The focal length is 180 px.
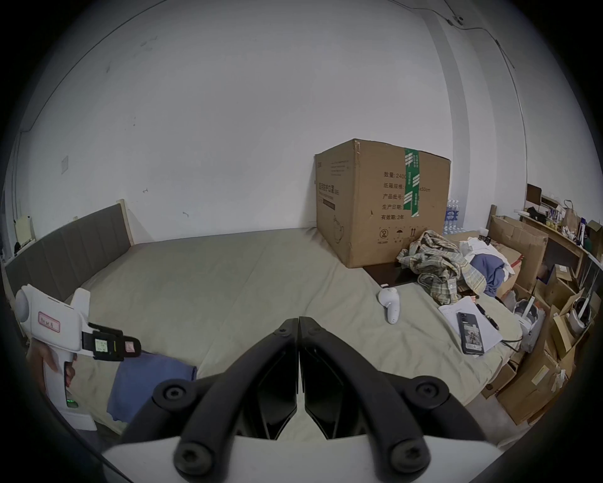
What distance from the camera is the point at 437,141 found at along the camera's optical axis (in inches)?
43.96

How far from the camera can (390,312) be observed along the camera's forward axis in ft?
1.422

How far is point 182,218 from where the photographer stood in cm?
108.5

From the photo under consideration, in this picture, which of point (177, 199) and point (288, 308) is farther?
point (177, 199)

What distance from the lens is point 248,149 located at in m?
1.001

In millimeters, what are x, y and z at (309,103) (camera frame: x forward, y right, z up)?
(934, 53, 897)

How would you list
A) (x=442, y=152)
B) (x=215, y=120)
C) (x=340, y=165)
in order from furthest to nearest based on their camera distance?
(x=442, y=152) > (x=215, y=120) > (x=340, y=165)

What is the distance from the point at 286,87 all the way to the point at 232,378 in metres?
1.329

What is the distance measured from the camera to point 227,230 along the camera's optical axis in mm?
1173

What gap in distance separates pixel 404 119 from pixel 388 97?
8.35 inches

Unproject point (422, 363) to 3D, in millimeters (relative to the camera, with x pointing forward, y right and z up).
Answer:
(279, 274, -274)

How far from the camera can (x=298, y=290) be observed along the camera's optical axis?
580 mm

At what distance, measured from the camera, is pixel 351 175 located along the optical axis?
60.2 centimetres

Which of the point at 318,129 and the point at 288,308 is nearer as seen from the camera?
the point at 288,308

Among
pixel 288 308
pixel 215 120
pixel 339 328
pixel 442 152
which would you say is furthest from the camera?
pixel 442 152

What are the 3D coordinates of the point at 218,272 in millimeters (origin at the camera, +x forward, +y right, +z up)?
(680, -345, -125)

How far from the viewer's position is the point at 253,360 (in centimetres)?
6.2

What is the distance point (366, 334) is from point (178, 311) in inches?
21.82

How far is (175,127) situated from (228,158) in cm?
47.8

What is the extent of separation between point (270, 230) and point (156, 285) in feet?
2.539

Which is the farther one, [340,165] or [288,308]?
[340,165]

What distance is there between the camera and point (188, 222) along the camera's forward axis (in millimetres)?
1105

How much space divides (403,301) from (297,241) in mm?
637
